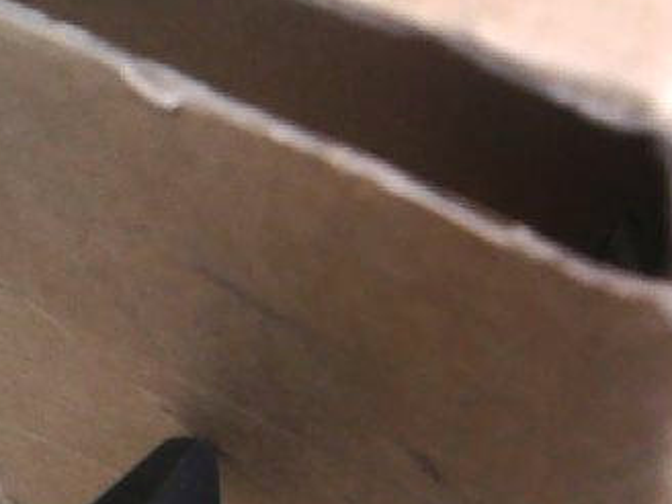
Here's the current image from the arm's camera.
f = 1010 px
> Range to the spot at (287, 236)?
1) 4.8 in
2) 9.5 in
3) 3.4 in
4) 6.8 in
3)
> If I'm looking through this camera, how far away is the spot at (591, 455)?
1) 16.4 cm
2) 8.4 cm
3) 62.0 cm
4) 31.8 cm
2)
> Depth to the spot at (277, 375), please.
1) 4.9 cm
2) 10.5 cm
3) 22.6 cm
2)
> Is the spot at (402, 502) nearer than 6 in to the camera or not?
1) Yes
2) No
1)
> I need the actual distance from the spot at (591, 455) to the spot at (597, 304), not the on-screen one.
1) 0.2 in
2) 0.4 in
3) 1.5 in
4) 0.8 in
4)
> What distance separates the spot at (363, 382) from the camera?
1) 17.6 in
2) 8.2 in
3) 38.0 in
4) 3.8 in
4)
